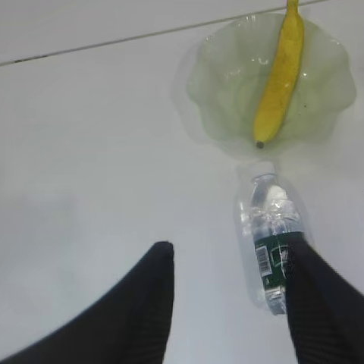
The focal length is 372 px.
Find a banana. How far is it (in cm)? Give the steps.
Location: (278, 76)
Opposite edges: (270, 71), (297, 79)
Size in the image = √((297 - 270)² + (79 - 71)²) = 28 px
Physical size ≈ 4.0 cm
Distance from the camera = focal length · physical size / size in the image = 372 · 4.0 / 28 = 53.1 cm
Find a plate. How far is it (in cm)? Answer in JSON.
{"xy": [207, 83], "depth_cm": 52.3}
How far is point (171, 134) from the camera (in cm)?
52.8
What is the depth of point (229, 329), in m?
0.437
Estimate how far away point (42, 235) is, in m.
0.484
